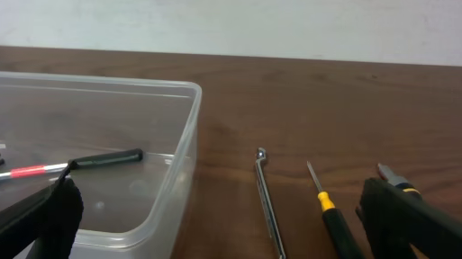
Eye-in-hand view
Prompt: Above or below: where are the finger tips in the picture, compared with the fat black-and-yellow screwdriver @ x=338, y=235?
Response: Above.

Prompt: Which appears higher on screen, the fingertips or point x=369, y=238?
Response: The fingertips.

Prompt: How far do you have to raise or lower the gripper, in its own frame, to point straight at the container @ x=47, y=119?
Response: 10.1 cm down.

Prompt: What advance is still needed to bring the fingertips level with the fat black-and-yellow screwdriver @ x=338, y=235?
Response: 10.9 cm.

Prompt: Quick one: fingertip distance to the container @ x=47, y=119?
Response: 33.1 cm.

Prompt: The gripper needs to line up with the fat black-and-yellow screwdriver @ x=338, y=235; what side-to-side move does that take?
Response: 10.4 cm to the right.

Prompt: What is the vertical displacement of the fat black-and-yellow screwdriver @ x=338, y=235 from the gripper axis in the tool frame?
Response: 14.4 cm down.

